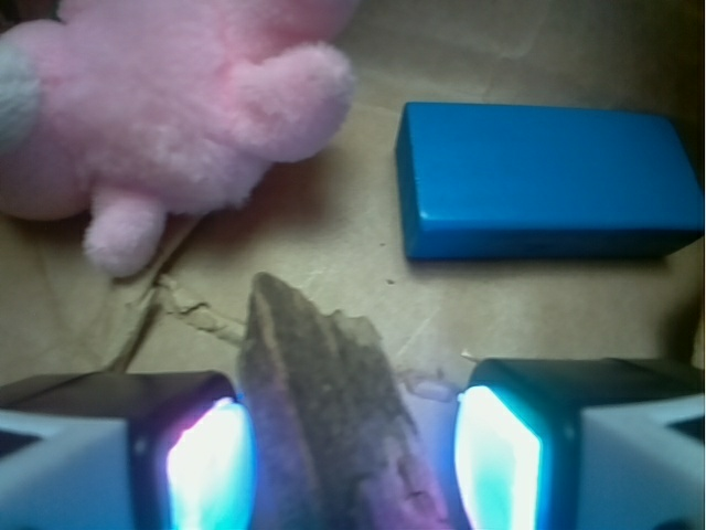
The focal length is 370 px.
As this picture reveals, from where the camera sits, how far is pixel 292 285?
7.5 centimetres

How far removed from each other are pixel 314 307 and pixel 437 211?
3.0 centimetres

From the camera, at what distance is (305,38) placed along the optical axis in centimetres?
5.4

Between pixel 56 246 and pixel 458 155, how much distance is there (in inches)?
3.35

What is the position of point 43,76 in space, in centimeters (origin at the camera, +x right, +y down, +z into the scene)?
(-4.4, -2.9, 4.9)

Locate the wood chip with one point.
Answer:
(325,409)

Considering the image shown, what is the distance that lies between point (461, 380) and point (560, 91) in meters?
0.077

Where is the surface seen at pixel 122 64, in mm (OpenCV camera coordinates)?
(-32, -31, 52)

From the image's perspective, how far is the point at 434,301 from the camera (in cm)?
7.6

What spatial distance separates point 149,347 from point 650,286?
0.360 ft

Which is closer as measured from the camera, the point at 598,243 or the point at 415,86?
the point at 598,243

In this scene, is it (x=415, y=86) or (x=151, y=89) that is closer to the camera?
(x=151, y=89)

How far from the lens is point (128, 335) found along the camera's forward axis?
68 mm

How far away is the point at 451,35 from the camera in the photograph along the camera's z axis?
0.089 metres

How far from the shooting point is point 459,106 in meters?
0.074

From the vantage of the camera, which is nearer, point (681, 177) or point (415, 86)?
point (681, 177)

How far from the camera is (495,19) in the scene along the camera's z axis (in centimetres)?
8.6

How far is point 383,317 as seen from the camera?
74mm
